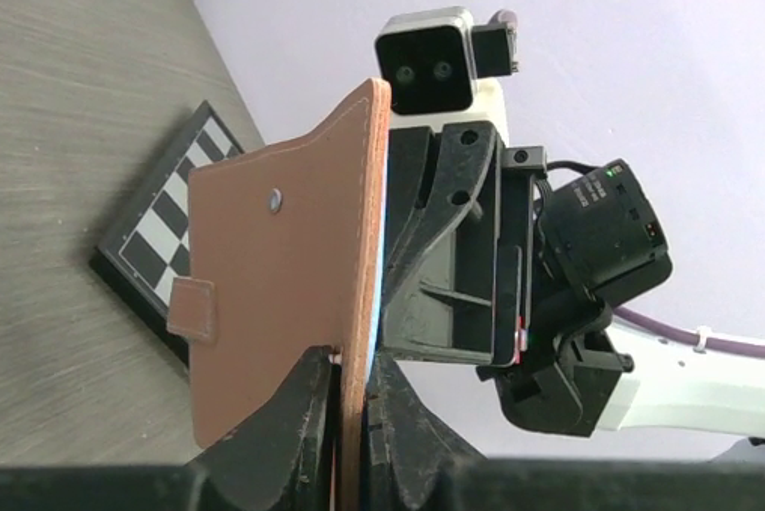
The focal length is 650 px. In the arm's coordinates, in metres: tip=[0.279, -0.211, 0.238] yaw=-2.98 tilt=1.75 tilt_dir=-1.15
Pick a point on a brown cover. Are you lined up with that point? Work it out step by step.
Brown cover: at (283, 273)
Where the gripper would land if lowered straight down: below the image
Offset right in the image ≈ -0.015 m
Offset up in the image ≈ 0.028 m
Image right, in the arm's axes = (cos(yaw), sin(yaw)) = (cos(-2.98), sin(-2.98)) = (-0.987, -0.161)
Image up, in the arm's axes = (-sin(yaw), cos(yaw)) = (0.161, -0.987)
Move = offset right × image right + offset up × image up = -0.015 × (-0.987, -0.161) + 0.028 × (0.161, -0.987) = (0.019, -0.025) m
Target = tip + move = (0.279, -0.211) + (0.019, -0.025) = (0.298, -0.236) m
Length of the move = √(0.019² + (-0.025)²) = 0.031 m
Lined up (within 0.02 m)? 0.031 ≥ 0.02, so no
